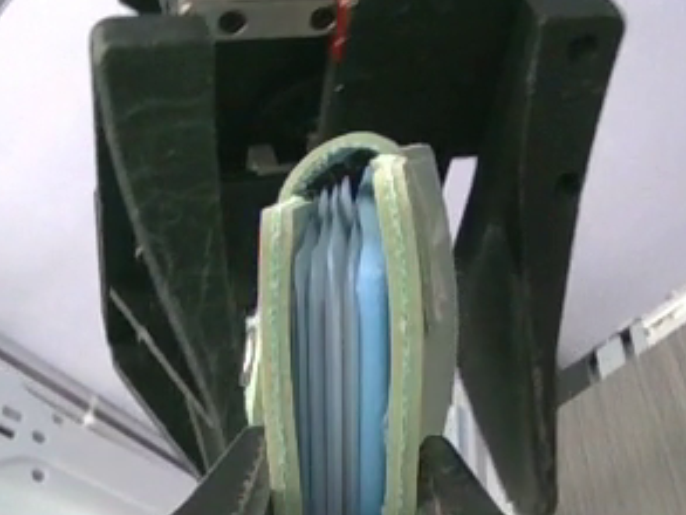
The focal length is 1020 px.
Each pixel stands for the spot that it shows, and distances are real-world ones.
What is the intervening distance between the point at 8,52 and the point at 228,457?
58.0 centimetres

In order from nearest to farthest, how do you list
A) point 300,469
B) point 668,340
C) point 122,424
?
1. point 300,469
2. point 668,340
3. point 122,424

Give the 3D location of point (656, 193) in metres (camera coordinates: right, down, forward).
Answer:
(0.213, -0.043, 0.687)

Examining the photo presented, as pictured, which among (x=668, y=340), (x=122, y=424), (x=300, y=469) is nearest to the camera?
(x=300, y=469)

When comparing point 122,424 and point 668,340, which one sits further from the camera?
point 122,424

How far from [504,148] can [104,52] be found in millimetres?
92

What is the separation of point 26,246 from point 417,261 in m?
0.67

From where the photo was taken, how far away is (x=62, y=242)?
0.73 meters

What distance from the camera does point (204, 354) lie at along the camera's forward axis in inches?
8.38

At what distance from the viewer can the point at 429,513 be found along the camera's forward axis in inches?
4.35

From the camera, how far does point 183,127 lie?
20.1cm

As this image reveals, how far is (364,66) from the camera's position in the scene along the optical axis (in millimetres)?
222

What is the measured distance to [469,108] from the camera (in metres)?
0.24

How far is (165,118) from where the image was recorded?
0.652ft

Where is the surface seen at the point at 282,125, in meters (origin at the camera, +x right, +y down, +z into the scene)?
(-0.014, -0.030, 0.233)

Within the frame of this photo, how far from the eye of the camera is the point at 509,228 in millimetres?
235

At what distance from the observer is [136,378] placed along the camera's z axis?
256 millimetres

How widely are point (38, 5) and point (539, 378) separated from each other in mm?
494

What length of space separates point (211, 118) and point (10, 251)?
0.58m

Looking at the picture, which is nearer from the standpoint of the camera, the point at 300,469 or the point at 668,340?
the point at 300,469

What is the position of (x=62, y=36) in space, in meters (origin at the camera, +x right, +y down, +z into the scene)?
(-0.174, -0.136, 0.642)

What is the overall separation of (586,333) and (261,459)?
0.66 m
